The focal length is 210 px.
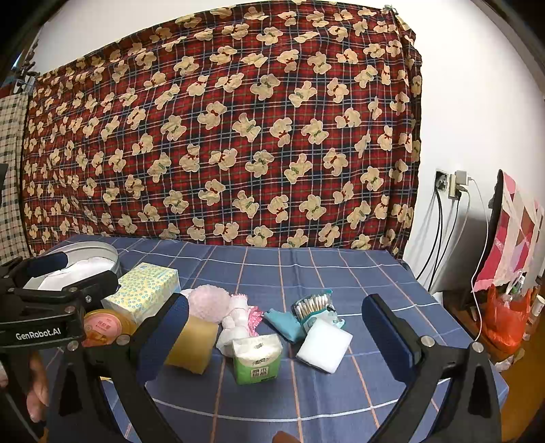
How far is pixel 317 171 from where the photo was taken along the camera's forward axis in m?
0.54

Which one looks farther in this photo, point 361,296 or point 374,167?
point 374,167

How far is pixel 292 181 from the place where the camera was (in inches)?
21.72

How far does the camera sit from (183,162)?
0.49m

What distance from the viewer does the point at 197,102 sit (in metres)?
0.43

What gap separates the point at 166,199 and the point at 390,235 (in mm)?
680

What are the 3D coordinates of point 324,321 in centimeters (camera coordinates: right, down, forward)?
(6.2, 10.9, 24.2)

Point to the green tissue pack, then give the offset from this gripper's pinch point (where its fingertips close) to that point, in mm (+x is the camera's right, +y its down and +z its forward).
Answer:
[258, 358], offset (-18, 85, 52)

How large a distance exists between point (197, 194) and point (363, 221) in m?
0.48

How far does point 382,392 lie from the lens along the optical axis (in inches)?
7.12

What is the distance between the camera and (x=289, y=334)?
0.894ft

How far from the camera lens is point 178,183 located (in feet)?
1.69

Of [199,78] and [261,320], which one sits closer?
[261,320]

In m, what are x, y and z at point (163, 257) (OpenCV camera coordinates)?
(-0.289, 0.059, 0.485)

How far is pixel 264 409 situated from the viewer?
0.17m

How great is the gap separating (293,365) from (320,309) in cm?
10.5

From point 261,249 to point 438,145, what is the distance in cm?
72.0
